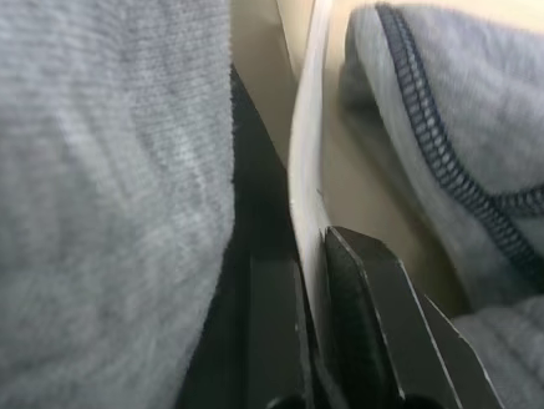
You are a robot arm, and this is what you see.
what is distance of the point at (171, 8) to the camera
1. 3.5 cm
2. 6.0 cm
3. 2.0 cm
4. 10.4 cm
2.

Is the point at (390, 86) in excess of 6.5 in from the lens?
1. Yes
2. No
2.

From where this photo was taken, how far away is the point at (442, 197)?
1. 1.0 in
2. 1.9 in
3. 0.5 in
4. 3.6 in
4.

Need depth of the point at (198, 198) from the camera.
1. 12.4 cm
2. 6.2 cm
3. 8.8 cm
2.

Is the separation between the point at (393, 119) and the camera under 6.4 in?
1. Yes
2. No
1.

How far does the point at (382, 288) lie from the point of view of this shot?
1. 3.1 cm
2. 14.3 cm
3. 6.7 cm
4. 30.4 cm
3.

